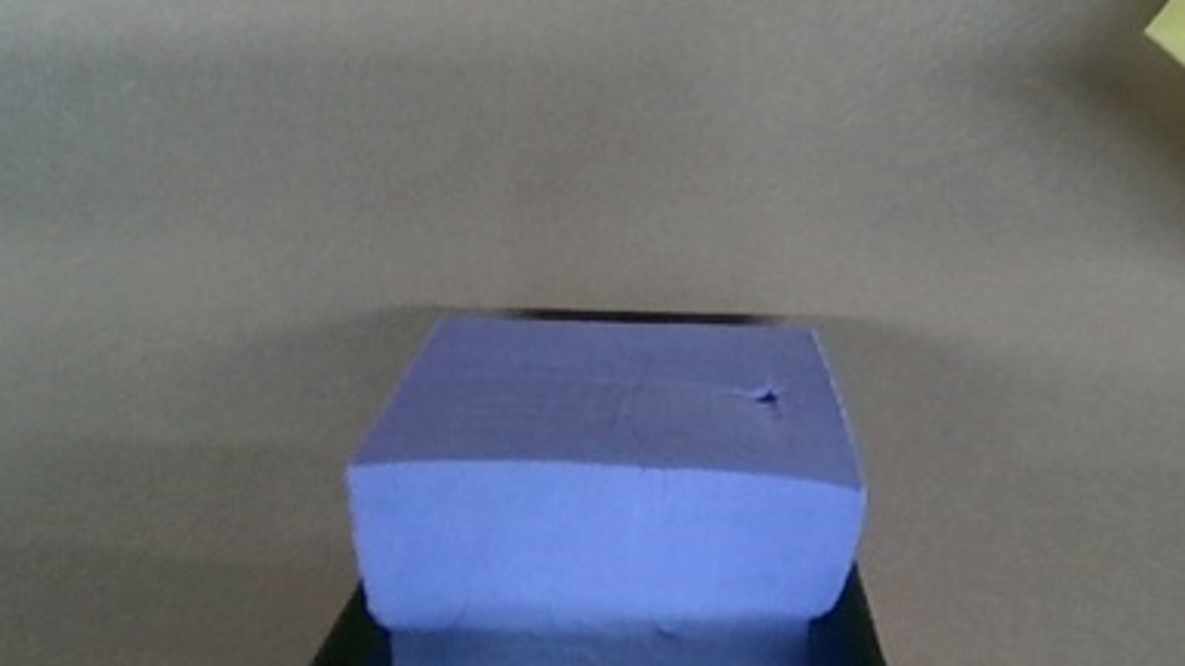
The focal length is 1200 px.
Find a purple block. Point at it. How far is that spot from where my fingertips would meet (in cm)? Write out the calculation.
Where the fingertips would meet: at (610, 615), depth ≈ 16.4 cm
Purple block: at (563, 476), depth ≈ 13.4 cm
Forward = object depth - fingertip depth = 13.4 - 16.4 = -3.0 cm
Right of the fingertips ≈ -0.3 cm
Down from the fingertips ≈ -2.6 cm
Distance = sqrt(forward^2 + right^2 + down^2) = sqrt((-3.0)^2 + (-0.3)^2 + (-2.6)^2) = 4.0 cm
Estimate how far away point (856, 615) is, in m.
0.14
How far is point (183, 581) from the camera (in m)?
0.21
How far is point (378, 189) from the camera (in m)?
0.20
